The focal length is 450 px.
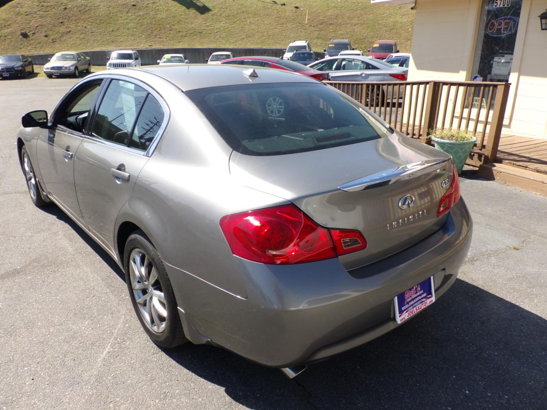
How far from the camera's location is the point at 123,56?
89.8 ft

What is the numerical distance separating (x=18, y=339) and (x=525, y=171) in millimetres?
6052

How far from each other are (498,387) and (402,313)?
0.74 metres

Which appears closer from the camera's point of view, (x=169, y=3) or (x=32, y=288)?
(x=32, y=288)

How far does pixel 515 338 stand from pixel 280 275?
1.88m

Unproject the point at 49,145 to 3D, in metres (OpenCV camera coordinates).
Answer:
(-2.05, -0.54, 4.12)

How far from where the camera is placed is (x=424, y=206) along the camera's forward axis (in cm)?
249

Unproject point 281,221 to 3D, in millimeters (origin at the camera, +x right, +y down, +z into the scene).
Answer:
(35, 74, 2047)

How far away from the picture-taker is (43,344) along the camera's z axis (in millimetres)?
2912

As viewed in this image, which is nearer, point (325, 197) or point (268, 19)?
point (325, 197)

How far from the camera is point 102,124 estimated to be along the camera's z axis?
3391 millimetres

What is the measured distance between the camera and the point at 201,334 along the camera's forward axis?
238cm

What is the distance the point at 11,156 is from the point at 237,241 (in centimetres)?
751

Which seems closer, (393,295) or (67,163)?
(393,295)

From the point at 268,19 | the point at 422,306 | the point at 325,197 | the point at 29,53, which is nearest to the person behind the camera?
the point at 325,197

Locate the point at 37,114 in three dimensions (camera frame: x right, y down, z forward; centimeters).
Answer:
(-224, -86, 427)

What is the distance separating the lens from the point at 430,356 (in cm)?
277

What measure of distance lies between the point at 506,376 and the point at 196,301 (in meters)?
1.81

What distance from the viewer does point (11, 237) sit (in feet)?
14.8

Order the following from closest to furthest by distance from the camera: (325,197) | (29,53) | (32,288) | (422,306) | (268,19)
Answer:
(325,197)
(422,306)
(32,288)
(29,53)
(268,19)

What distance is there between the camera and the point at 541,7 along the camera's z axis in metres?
7.82

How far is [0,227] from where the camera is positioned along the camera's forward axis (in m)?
4.77

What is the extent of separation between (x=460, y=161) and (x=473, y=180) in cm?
33
